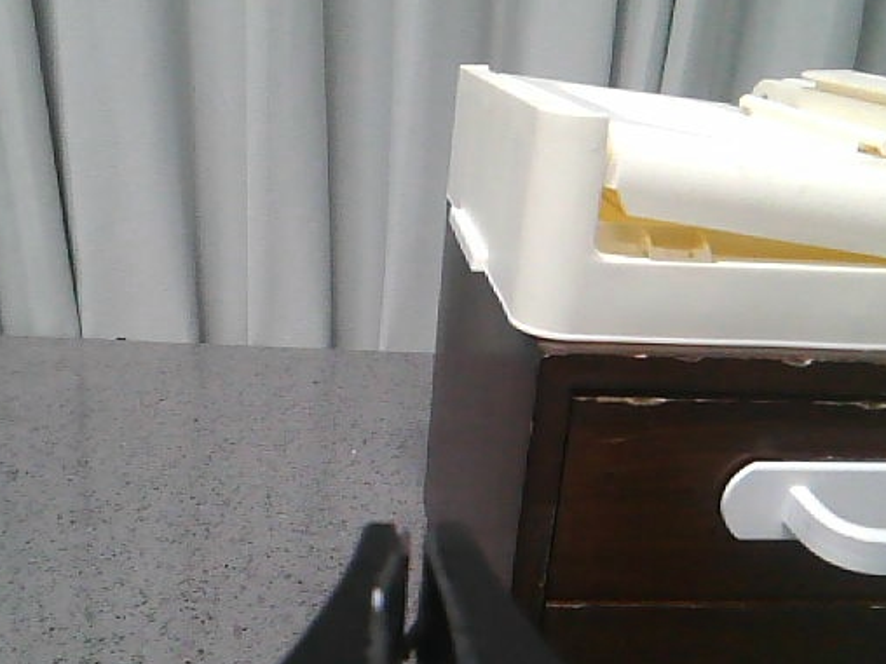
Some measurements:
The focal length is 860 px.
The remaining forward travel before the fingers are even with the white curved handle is 15.4 cm.
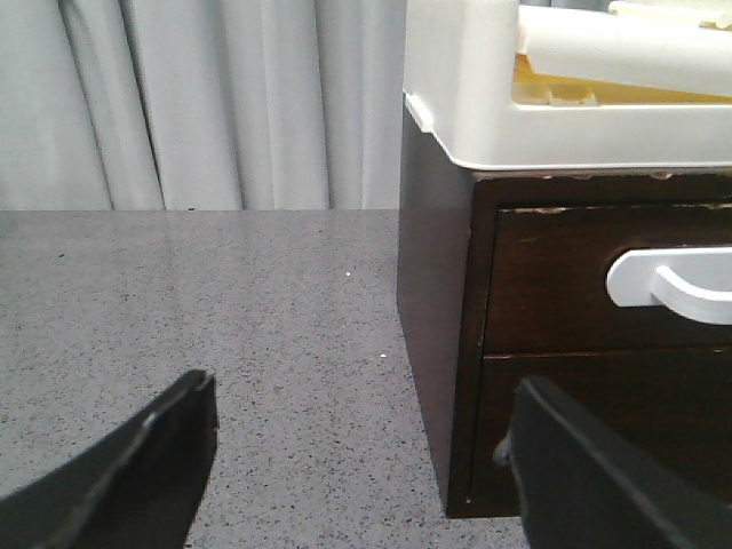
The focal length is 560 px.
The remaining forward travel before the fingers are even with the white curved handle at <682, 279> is 13.5 cm.
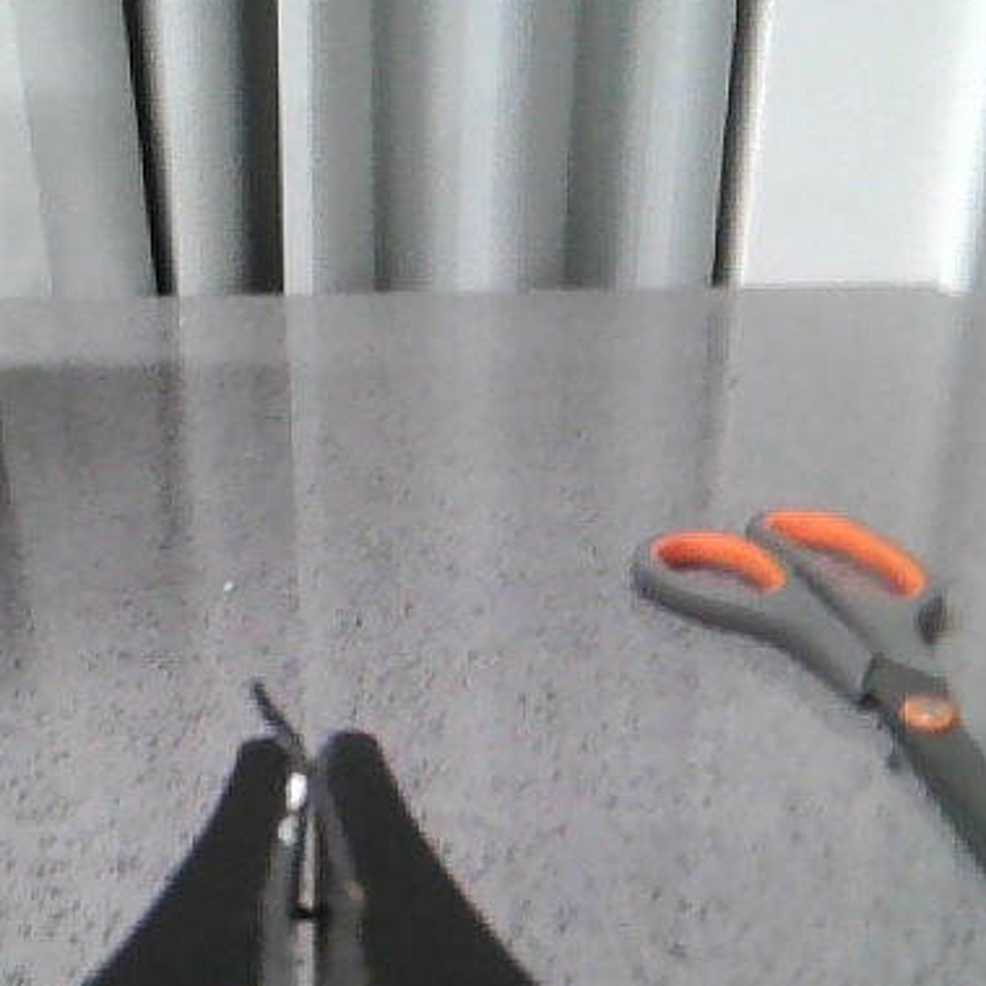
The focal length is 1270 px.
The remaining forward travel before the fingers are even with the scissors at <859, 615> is 20.5 cm.
